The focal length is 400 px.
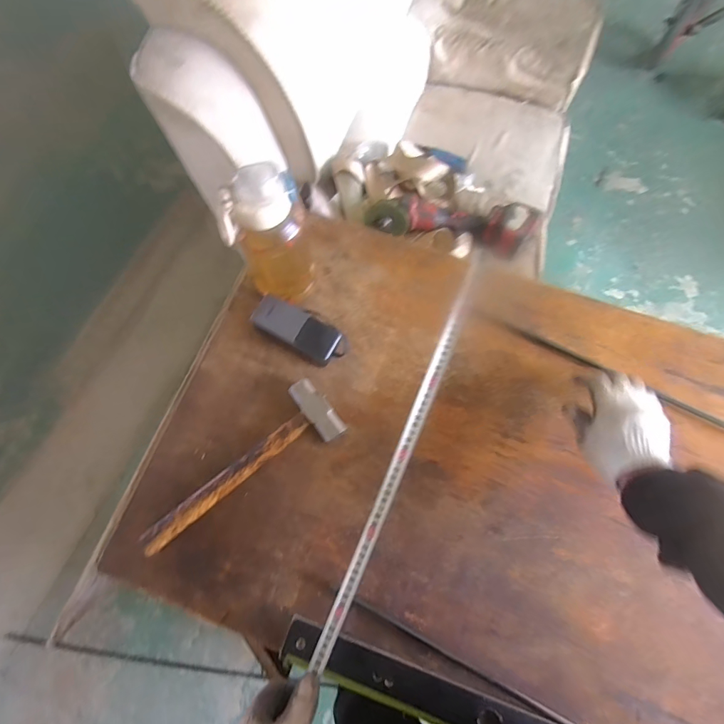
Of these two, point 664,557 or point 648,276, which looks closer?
point 664,557

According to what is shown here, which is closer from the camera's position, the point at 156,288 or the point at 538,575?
the point at 538,575

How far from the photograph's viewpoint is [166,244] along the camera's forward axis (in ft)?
5.317

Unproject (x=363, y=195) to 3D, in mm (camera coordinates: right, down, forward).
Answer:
(4, -408, 972)

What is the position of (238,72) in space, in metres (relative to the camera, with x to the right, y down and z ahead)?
(-0.244, -0.571, 0.783)

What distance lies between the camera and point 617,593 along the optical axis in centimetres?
53.5

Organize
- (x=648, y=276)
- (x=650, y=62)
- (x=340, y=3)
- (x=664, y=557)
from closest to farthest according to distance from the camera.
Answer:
(x=664, y=557)
(x=340, y=3)
(x=648, y=276)
(x=650, y=62)

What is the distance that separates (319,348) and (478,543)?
355 mm

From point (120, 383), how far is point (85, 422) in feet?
0.557

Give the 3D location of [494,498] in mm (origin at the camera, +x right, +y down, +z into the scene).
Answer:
(189, 195, 566)

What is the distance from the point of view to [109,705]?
1088mm

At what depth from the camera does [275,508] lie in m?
0.559

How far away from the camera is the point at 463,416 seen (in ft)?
1.978

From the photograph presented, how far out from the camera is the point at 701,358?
62.8cm

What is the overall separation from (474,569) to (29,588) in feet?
4.487

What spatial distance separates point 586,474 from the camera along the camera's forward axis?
1.868 feet

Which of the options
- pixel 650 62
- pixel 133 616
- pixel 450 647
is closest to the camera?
pixel 450 647

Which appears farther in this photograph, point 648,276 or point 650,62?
point 650,62

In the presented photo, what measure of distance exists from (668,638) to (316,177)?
1037 mm

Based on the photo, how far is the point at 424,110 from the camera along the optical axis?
4.330 ft

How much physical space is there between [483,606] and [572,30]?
167.7 cm

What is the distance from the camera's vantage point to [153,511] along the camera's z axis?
0.553m

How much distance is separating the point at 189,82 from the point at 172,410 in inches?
23.80
